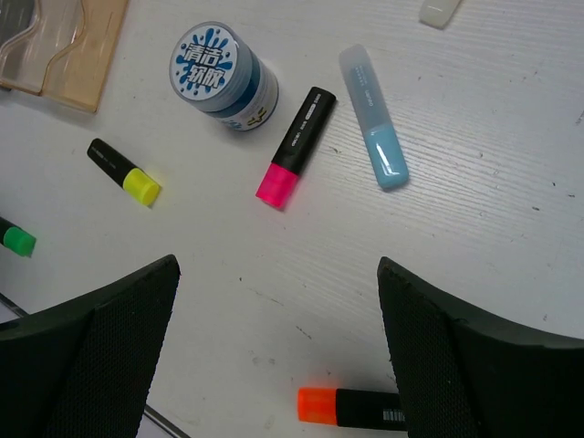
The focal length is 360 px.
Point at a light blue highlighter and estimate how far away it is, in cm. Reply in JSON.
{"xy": [372, 117], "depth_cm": 27.2}
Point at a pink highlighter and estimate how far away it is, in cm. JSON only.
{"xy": [297, 146], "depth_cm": 29.5}
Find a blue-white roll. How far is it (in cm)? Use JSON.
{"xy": [219, 75], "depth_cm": 26.2}
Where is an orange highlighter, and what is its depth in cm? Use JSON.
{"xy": [351, 406], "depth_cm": 26.5}
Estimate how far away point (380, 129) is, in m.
0.27
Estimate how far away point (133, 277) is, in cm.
11.7
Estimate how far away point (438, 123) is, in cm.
26.8
